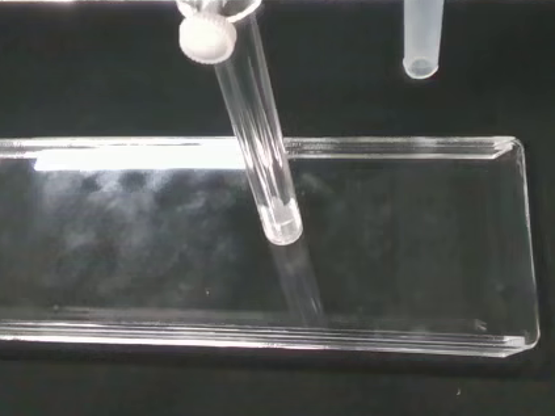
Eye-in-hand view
1. What's the camera depth reading for the funnel stem at pixel [420, 29]?
21.7 centimeters
2. distance camera the point at [62, 85]
39.7 centimeters
3. Give the depth of the point at [154, 291] relative to the camera.
32.7 centimeters
4. Is the point at [306, 112] in excess of 72 centimeters from the lens? (yes/no)
no
5. Work out whether the point at [30, 260] or the point at [350, 404] is the more distant one.
the point at [30, 260]
